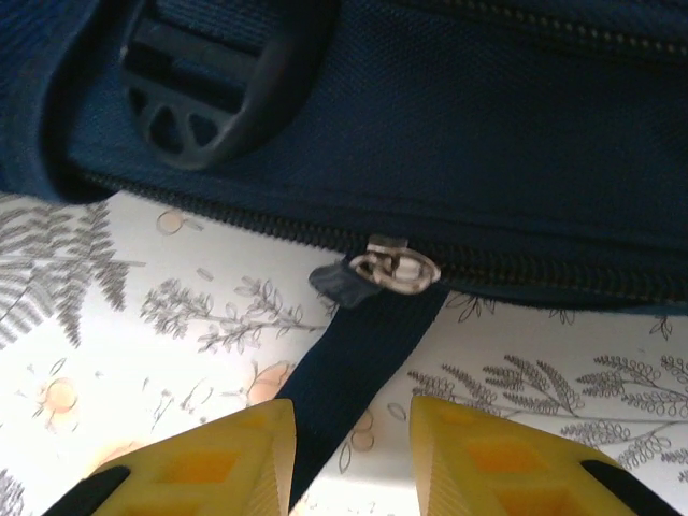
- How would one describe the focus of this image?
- Somewhat soft and slightly blurred
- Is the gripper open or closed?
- Open
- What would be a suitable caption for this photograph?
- Robot gripper approaching a zipped navy bag
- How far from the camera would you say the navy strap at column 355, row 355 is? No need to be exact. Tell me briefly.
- Around 122 mm.
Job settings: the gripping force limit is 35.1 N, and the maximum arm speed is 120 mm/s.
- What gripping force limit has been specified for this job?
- The gripping force limit is 35.1 N.
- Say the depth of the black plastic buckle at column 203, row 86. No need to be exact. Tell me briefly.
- Maybe 78 mm.
